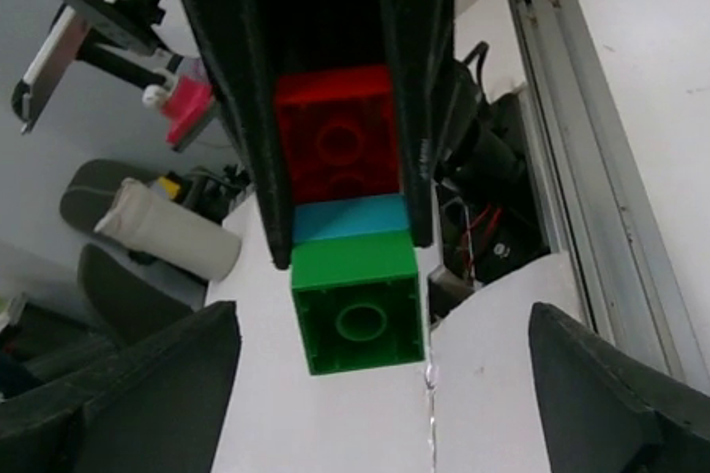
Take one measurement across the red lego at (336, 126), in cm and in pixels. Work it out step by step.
True size ≈ 3.5 cm
Opposite edges: (330, 71), (345, 198)
Size in the image = √((345 − 330)² + (198 − 71)²) = 128 px
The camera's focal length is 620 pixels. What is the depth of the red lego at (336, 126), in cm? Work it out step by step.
Distance from the camera = focal length × true size / size in the image = 620 × 3.5 / 128 = 17.0 cm
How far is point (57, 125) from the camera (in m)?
2.59
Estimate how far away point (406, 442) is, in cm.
51.3
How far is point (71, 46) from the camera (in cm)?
88.5
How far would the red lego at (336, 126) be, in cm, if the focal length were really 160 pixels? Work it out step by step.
Distance from the camera = focal length × true size / size in the image = 160 × 3.5 / 128 = 4.4 cm
